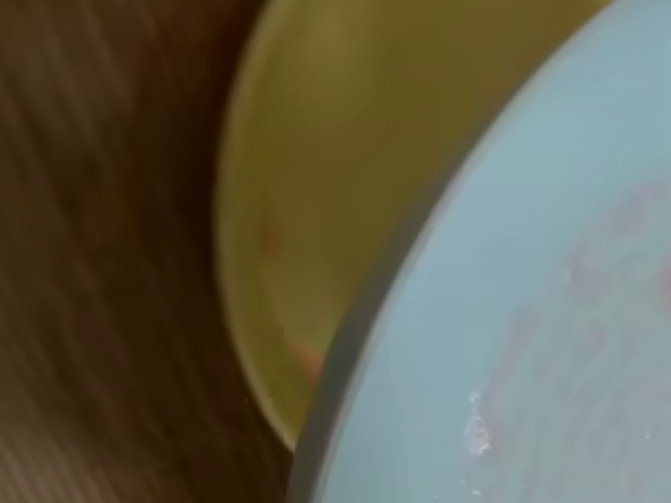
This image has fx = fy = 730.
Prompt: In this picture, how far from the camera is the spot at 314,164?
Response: I'd estimate 185 mm.

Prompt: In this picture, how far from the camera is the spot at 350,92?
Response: I'd estimate 185 mm.

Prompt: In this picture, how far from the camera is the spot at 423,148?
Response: I'd estimate 197 mm.

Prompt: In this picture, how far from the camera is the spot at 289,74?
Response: I'd estimate 175 mm.

